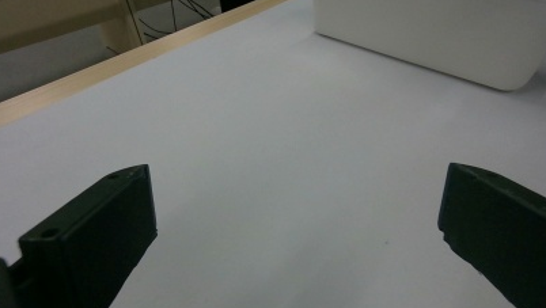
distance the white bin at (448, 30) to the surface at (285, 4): 0.311 m
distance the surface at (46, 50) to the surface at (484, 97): 2.223 m
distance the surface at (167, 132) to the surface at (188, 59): 0.149 m
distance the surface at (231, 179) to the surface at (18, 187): 0.171 m
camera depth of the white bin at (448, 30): 0.304 m
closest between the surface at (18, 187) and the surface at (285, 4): the surface at (18, 187)
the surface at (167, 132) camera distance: 0.283 m
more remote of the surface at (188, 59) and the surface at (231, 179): the surface at (188, 59)
